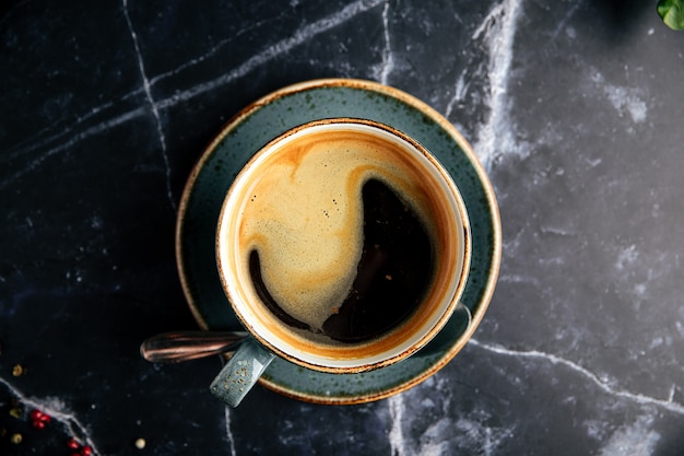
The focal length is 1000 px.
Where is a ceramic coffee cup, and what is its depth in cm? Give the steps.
Pixel: (340, 252)
Endpoints: (222, 398), (421, 147)
Size in pixels = sqrt((421 - 222)^2 + (398 - 147)^2) = 320 px
True size: about 14.2 cm
Depth = focal length * true size / size in pixels = 1000 * 14.2 / 320 = 44.4 cm
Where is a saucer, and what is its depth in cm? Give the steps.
Pixel: (307, 112)
Endpoints: (220, 133), (471, 332)
Size in pixels = sqrt((471 - 220)^2 + (332 - 133)^2) = 320 px
True size: about 14.6 cm
Depth = focal length * true size / size in pixels = 1000 * 14.6 / 320 = 45.6 cm
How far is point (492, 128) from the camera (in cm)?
50.6
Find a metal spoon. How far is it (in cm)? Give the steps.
Pixel: (188, 346)
Endpoints: (140, 351), (246, 336)
Size in pixels = sqrt((246 - 140)^2 + (351 - 336)^2) = 107 px
True size: about 4.8 cm
Depth = focal length * true size / size in pixels = 1000 * 4.8 / 107 = 44.9 cm
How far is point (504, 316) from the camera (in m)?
0.512
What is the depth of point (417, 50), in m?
0.503
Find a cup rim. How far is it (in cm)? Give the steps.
Pixel: (451, 283)
Endpoints: (215, 237), (469, 266)
Size in pixels = sqrt((469 - 215)^2 + (266 - 237)^2) = 256 px
True size: about 10.6 cm
Depth = focal length * true size / size in pixels = 1000 * 10.6 / 256 = 41.4 cm
